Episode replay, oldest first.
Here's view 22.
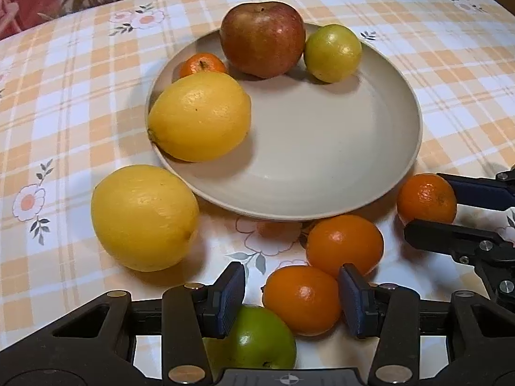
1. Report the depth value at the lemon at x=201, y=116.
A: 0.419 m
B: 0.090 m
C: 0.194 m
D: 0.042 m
C
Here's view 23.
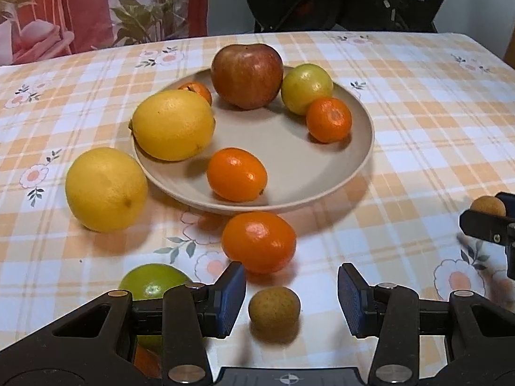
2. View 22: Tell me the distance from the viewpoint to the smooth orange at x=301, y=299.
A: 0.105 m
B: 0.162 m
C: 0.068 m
B
